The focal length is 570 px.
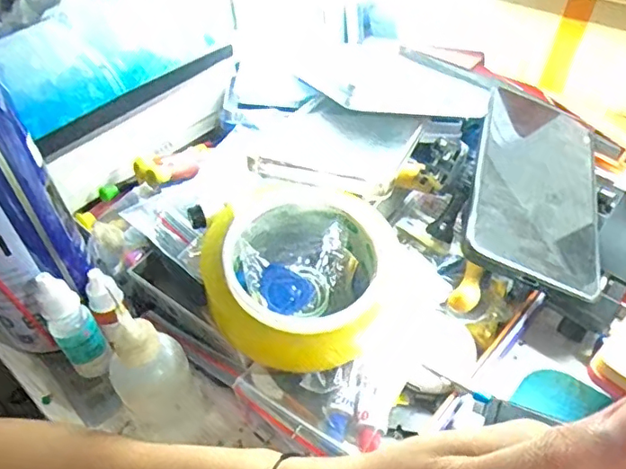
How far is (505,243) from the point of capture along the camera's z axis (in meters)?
0.300

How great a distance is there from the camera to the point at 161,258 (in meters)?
0.347

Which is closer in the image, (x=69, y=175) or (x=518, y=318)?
(x=518, y=318)

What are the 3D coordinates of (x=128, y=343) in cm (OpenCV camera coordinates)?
(-8.2, 4.8, 25.1)

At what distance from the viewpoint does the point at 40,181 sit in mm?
301

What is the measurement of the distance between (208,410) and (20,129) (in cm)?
17.9

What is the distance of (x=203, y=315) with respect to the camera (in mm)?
317

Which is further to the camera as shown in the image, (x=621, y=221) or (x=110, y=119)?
(x=110, y=119)

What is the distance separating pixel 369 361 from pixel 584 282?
0.393 ft

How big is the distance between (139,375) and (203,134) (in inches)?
11.14

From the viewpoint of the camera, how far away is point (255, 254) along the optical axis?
304 mm

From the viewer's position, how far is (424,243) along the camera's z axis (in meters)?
0.366

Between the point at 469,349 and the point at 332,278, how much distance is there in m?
0.086

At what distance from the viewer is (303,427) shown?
279mm

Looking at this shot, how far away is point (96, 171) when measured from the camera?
46.9 centimetres

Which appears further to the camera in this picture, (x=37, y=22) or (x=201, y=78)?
(x=201, y=78)

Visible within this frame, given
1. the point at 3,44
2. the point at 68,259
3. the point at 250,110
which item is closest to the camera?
the point at 3,44

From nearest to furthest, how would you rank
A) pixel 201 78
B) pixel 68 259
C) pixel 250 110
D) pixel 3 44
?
pixel 3 44, pixel 68 259, pixel 250 110, pixel 201 78

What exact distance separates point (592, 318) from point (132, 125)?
36.6cm

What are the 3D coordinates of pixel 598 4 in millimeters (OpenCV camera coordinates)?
(121, -98, 241)

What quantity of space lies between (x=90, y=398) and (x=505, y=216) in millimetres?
265

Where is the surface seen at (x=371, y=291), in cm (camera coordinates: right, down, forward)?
(2.9, 2.8, 28.2)

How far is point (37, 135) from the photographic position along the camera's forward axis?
0.354 meters
